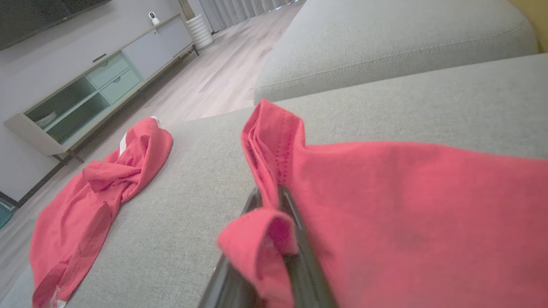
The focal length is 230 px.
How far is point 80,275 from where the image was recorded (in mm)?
238

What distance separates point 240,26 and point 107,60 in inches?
79.49

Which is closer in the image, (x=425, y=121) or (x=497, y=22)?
(x=425, y=121)

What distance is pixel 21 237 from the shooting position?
1232mm

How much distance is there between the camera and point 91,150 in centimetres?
186.5

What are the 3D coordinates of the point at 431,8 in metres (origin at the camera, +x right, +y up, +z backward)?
(0.312, 0.290, -0.469)

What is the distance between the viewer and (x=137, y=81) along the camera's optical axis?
7.205 feet

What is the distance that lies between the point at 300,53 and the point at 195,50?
9.446 feet

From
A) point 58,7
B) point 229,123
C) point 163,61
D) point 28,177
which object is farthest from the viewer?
point 163,61

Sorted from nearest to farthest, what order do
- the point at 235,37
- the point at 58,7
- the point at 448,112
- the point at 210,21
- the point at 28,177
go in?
the point at 448,112, the point at 28,177, the point at 58,7, the point at 235,37, the point at 210,21

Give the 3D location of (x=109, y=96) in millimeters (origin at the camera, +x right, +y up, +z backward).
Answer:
(-1429, 498, -1949)

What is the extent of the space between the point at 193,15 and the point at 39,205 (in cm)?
284.5

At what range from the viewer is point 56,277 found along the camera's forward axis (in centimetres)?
23.7

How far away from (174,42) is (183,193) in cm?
290.7

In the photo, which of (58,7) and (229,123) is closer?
(229,123)

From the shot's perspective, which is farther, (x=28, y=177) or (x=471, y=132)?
(x=28, y=177)

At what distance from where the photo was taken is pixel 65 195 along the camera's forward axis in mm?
385

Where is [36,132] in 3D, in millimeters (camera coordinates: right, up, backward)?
(-1683, 158, -1512)

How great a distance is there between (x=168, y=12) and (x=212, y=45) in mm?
679

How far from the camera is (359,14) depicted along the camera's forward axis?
22.17 inches

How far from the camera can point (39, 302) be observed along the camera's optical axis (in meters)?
0.217

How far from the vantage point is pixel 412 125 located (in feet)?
0.718

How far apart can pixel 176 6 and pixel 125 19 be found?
2.752 ft
